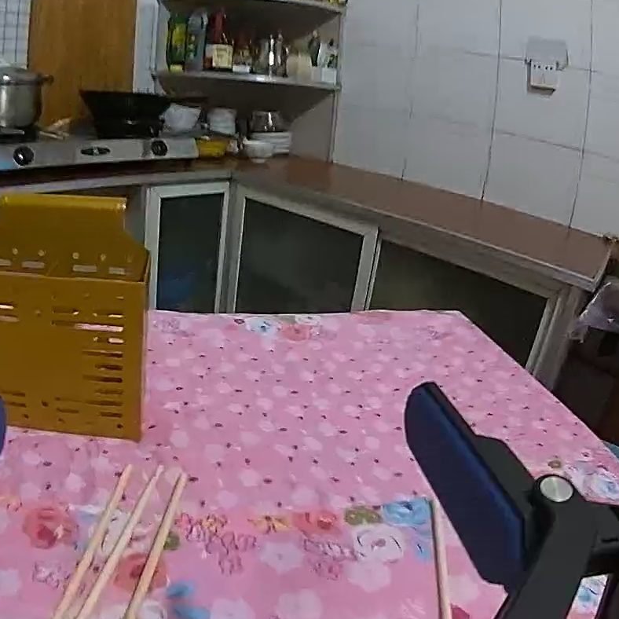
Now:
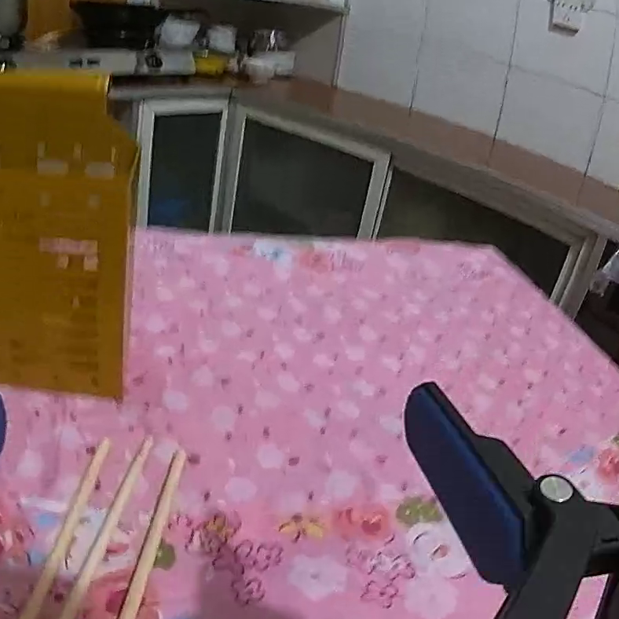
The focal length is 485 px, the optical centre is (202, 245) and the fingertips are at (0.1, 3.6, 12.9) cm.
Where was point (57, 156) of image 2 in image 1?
[88, 262]
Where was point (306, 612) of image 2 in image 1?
[273, 581]
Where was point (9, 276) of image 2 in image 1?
[55, 350]
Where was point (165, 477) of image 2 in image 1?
[172, 491]
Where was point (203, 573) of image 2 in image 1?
[198, 553]
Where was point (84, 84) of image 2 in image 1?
[107, 204]
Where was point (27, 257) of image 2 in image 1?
[67, 336]
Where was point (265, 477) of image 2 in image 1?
[245, 491]
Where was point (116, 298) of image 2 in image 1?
[135, 368]
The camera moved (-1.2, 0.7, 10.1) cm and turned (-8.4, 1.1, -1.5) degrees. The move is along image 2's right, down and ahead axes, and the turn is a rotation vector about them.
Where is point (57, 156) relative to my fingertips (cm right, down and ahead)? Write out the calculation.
In image 1: (88, 262)
Lens distortion: too large to triangulate
Estimated depth ≈ 27.8 cm
Right of the camera ≈ -8.6 cm
Down from the camera ≈ -5.3 cm
From the fingertips = (right, down, depth) - fingertips = (-8.6, -5.3, 27.8) - (0.1, 3.6, 12.9) = (-8.7, -8.9, 14.9) cm
Would the fingertips close on that exact spot? no
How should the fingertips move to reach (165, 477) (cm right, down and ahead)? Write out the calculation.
In image 1: (172, 491)
Lens distortion: too large to triangulate
Estimated depth ≈ 21.8 cm
Right of the camera ≈ -1.8 cm
Down from the camera ≈ 11.4 cm
From the fingertips = (right, down, depth) - fingertips = (-1.8, 11.4, 21.8) - (0.1, 3.6, 12.9) = (-1.9, 7.8, 8.9) cm
Would the fingertips close on that exact spot? no
